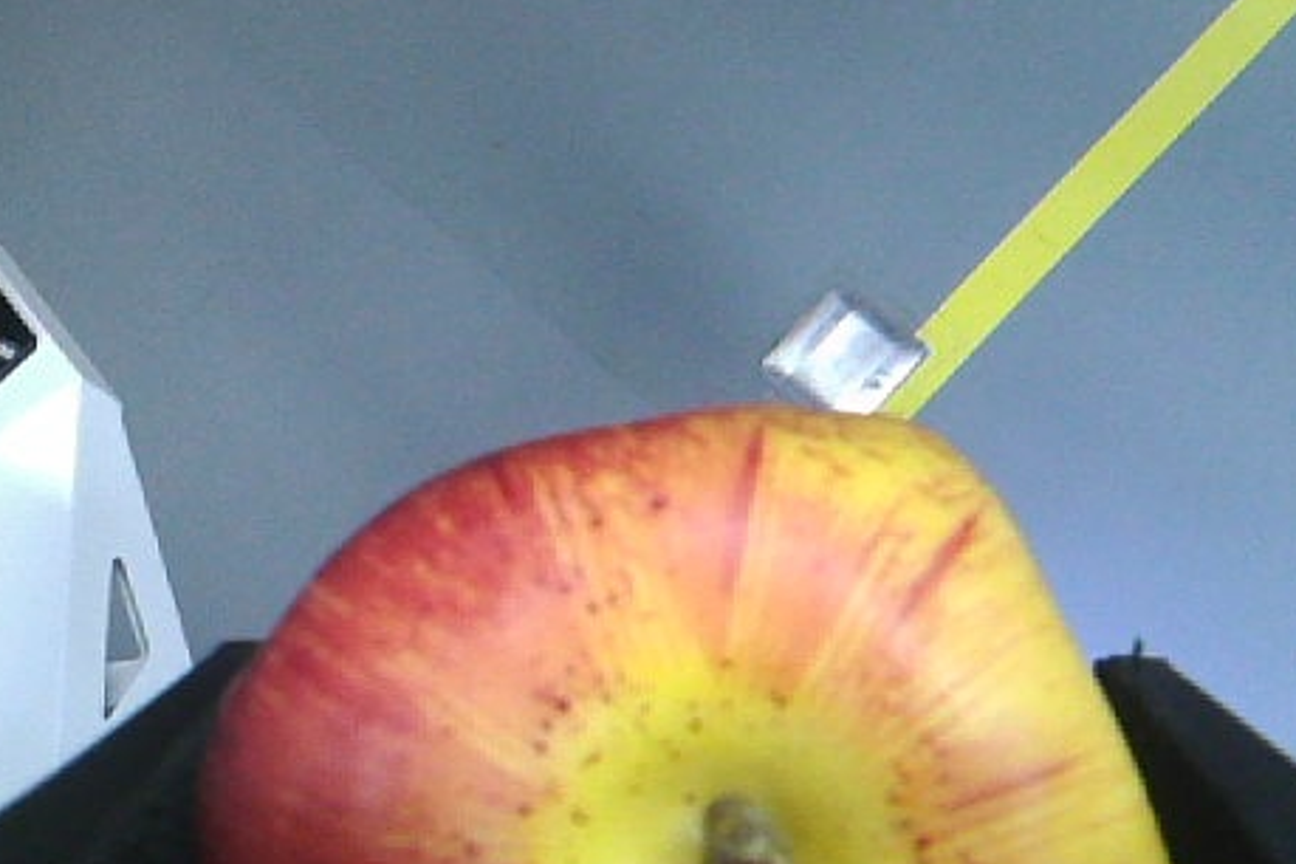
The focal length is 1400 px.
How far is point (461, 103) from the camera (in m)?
1.489
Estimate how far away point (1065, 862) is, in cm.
8.9
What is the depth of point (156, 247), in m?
1.551
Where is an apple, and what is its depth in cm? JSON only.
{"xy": [676, 777], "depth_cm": 9.0}
